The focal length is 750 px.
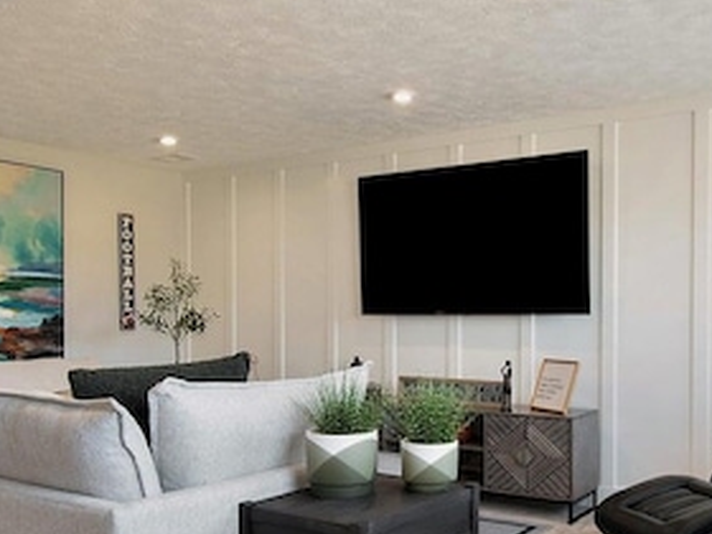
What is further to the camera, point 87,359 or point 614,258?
point 87,359

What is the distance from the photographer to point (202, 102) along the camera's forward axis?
4.73 meters

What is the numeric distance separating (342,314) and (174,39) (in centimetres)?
267

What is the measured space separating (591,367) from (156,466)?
3090mm

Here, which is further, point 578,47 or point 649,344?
point 649,344

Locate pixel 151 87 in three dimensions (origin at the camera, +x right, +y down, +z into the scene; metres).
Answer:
(-1.08, -0.96, 4.44)

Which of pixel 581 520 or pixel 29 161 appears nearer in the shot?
pixel 581 520

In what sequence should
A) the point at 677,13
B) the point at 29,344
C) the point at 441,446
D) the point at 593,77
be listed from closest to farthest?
the point at 441,446, the point at 677,13, the point at 593,77, the point at 29,344

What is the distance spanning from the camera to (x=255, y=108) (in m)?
4.81

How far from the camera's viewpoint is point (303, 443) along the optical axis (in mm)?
2531

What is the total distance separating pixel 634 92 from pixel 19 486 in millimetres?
3597

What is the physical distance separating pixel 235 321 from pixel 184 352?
566 mm

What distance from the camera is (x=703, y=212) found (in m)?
4.13

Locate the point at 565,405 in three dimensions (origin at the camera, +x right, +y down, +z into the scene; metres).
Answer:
(1.29, 0.85, 4.37)

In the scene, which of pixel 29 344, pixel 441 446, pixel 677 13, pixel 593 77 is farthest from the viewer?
pixel 29 344

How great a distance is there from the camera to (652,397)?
14.0 feet

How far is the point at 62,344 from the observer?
19.5 feet

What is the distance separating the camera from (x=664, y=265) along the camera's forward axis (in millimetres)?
4271

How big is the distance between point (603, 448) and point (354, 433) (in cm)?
269

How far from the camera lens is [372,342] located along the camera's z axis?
5644 millimetres

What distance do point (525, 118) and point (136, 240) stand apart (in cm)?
344

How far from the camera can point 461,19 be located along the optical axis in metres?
3.27

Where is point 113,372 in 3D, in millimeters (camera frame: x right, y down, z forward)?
(-789, 364, 2629)
